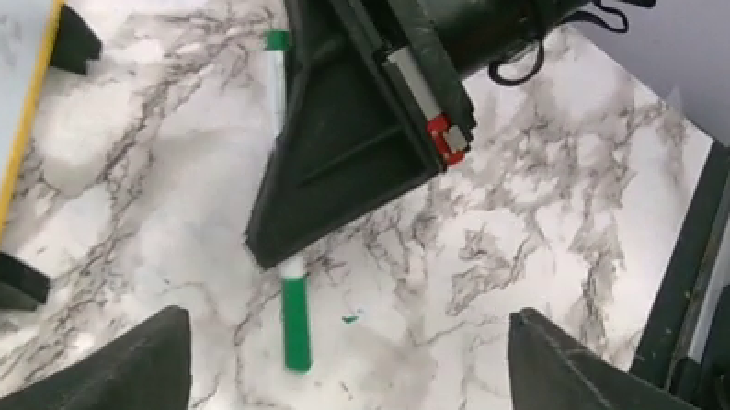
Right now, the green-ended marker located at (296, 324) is 18.7 cm from the gripper tips.
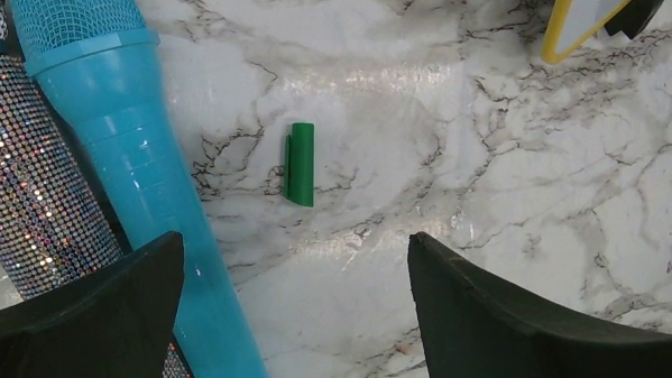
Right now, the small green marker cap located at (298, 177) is 7.4 cm from the gripper tips.
